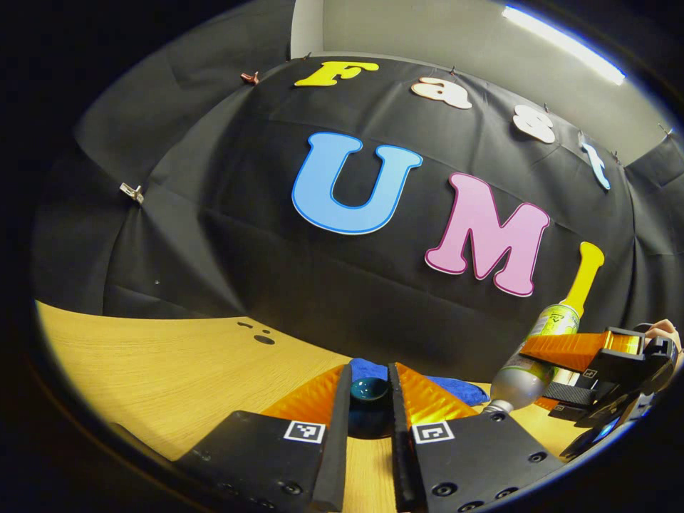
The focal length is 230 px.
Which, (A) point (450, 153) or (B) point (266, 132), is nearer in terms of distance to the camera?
(A) point (450, 153)

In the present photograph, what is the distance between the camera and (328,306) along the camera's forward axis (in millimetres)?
594

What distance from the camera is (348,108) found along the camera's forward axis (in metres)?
0.67

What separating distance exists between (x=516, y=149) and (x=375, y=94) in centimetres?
58.7

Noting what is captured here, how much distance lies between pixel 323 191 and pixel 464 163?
0.45m

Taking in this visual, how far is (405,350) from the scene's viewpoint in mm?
547

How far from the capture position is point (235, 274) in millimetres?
646

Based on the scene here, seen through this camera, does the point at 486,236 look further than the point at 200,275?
No

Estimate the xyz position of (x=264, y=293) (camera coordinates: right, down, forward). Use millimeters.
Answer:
(-229, 119, 635)

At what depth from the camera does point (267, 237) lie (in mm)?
627

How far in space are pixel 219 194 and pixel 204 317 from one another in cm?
45.4

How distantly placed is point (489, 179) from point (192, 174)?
96.3cm

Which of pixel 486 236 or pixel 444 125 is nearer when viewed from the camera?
pixel 486 236

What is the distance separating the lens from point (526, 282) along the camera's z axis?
504 millimetres

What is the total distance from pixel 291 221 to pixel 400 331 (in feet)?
1.48

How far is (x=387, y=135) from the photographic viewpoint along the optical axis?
0.64 metres

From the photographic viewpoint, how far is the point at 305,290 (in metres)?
0.61

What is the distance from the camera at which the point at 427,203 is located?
0.59 m

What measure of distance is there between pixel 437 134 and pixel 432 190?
262 millimetres

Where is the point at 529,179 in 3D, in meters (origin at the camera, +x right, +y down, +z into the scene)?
(0.623, -0.313, 0.539)

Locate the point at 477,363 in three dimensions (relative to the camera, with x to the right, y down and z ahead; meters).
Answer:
(0.381, 0.354, 0.505)
